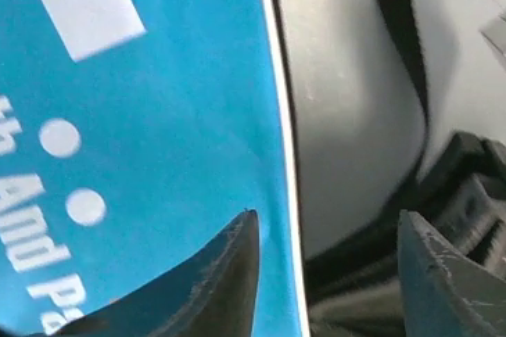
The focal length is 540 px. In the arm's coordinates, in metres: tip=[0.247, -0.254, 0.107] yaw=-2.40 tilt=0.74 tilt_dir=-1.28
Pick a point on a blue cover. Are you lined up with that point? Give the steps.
Blue cover: at (89, 110)
Going straight down, the gripper lands at: (278, 183)
Error right in the picture ≈ -0.061 m
Error up in the picture ≈ 0.028 m
Picture right, in the arm's axes = (cos(yaw), sin(yaw)) = (cos(-2.40), sin(-2.40)) = (-0.737, -0.675)
Picture up, in the arm's axes = (-sin(yaw), cos(yaw)) = (0.675, -0.737)
Move = error right × picture right + error up × picture up = -0.061 × (-0.737, -0.675) + 0.028 × (0.675, -0.737) = (0.064, 0.021) m
New position = tip + move = (0.247, -0.254) + (0.064, 0.021) = (0.311, -0.233) m
Length of the move = √(0.064² + 0.021²) = 0.067 m
Lined up (within 0.02 m)? 0.067 ≥ 0.02, so no
